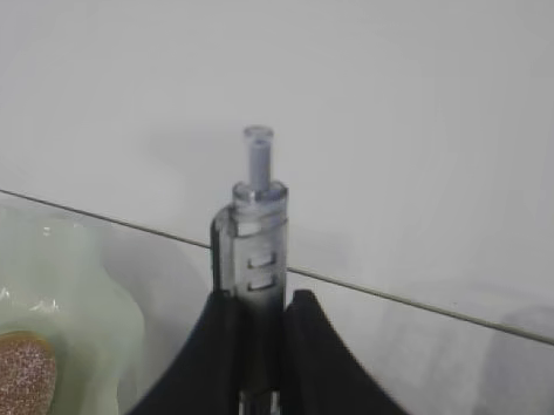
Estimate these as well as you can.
pixel (435, 373)/pixel (355, 405) farther from lens ... pixel (435, 373)
pixel (424, 344) depth from viewpoint ... 38 centimeters
dist pixel (424, 344) to pixel (115, 306) ... 20 centimeters
pixel (170, 174) distance to camera ... 46 centimeters
pixel (184, 39) observed depth ... 54 centimeters
farther one between pixel (115, 306) and pixel (350, 99) ... pixel (350, 99)
distance between pixel (350, 99) and pixel (184, 39) ... 17 centimeters
